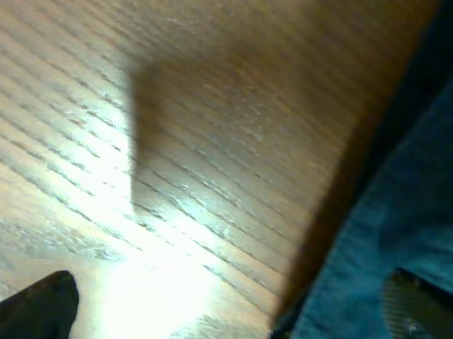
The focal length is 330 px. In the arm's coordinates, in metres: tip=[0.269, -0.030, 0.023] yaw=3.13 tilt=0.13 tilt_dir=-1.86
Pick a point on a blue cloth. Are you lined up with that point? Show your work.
Blue cloth: at (452, 218)
Going straight down, the gripper lands at: (225, 225)
Offset right in the picture ≈ 0.089 m
Offset up in the picture ≈ 0.004 m
Picture right, in the arm's axes = (cos(yaw), sin(yaw)) = (cos(3.13), sin(3.13)) = (-1.000, 0.012)
Picture up, in the arm's axes = (-sin(yaw), cos(yaw)) = (-0.012, -1.000)
Move = offset right × picture right + offset up × picture up = 0.089 × (-1.000, 0.012) + 0.004 × (-0.012, -1.000) = (-0.089, -0.003) m
Goal = tip + move = (0.269, -0.030) + (-0.089, -0.003) = (0.180, -0.033) m
Length of the move = √((-0.089)² + (-0.003)²) = 0.089 m
Lined up (within 0.02 m)? 0.089 ≥ 0.02, so no
